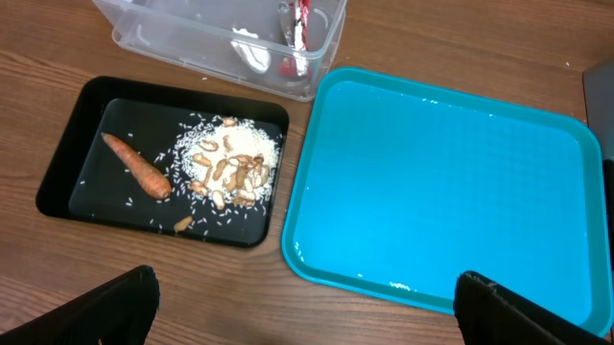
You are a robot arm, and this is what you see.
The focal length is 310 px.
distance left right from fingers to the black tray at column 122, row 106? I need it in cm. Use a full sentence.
The side-to-side move that centers the gripper on the black tray at column 122, row 106 is 25.9 cm left.
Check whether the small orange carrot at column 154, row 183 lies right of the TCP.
no
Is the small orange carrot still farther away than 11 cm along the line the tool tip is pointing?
yes
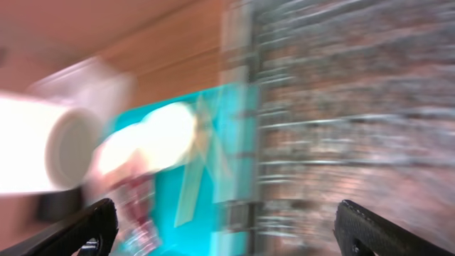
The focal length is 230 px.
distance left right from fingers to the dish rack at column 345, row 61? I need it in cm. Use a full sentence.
The side-to-side move that centers the gripper on the dish rack is 16.2 cm right.
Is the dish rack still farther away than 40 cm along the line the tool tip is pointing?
no
